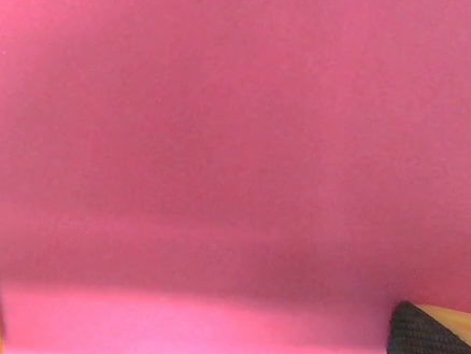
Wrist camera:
Say the move that gets the fingers lined up with the pink sheet @ (216, 133). I need it in m. Return JSON. Count left and up as positive.

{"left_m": 0.00, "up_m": 0.04}

Need depth of the pink sheet @ (216, 133) from the camera. I need it in m. Return JSON.

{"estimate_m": 0.08}

